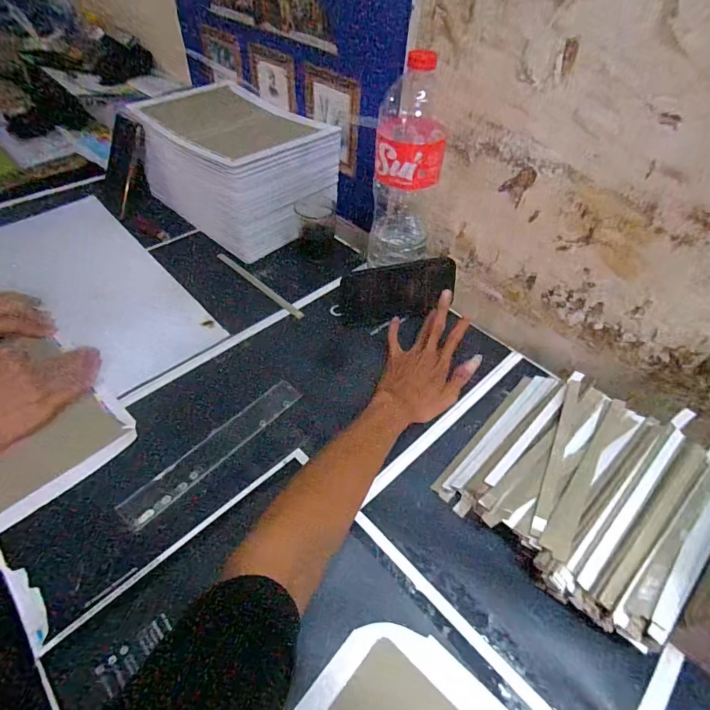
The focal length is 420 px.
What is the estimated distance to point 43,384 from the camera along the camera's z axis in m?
0.48

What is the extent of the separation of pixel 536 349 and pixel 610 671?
0.41 meters

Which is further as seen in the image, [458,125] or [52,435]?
[458,125]

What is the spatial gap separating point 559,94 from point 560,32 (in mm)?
55

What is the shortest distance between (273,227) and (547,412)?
19.15 inches

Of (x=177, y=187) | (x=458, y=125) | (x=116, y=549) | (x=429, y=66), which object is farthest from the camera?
(x=177, y=187)

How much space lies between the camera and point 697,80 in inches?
14.93

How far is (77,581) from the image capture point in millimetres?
389

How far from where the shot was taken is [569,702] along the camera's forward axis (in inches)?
13.48

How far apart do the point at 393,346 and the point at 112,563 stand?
0.38 meters

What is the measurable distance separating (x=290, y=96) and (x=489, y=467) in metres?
0.69

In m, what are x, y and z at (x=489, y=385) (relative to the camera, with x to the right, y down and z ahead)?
(0.179, 0.040, 0.557)

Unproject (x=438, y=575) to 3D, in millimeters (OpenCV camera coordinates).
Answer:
(79, 208, 396)

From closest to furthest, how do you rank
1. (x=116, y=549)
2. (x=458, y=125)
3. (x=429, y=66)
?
(x=116, y=549)
(x=429, y=66)
(x=458, y=125)

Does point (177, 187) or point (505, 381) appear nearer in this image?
point (505, 381)

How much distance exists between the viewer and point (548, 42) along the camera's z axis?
1.444 ft

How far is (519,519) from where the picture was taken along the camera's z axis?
0.40m

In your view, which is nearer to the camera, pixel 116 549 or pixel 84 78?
pixel 116 549

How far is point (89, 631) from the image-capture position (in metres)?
0.37

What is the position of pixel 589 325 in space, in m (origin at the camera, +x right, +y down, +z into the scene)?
(0.321, -0.040, 0.575)

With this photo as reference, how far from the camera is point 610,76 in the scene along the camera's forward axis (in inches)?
16.57

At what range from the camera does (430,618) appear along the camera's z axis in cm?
37.9

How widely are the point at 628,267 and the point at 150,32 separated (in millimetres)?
1098
